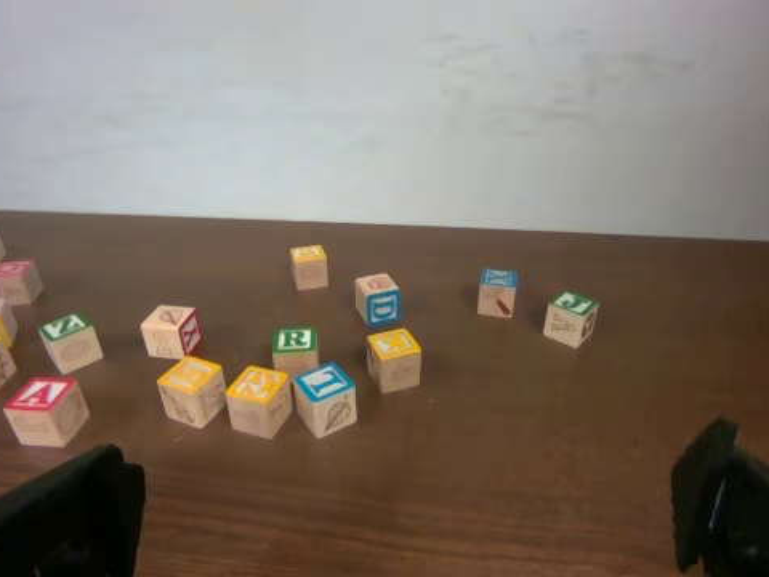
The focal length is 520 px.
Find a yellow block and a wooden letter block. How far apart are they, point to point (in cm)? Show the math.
Yellow block: at (257, 383), depth ≈ 33.4 cm
Wooden letter block: at (47, 409), depth ≈ 31.6 cm
Gap in the image plane ≈ 12.5 cm
Depth gap = 33.4 − 31.6 = 1.8 cm
Total distance = √(gap in the image plane² + depth gap²) = √(12.5² + 1.8²) = 12.6 cm
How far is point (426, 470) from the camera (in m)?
0.313
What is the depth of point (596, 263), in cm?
56.1
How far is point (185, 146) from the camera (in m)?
0.626
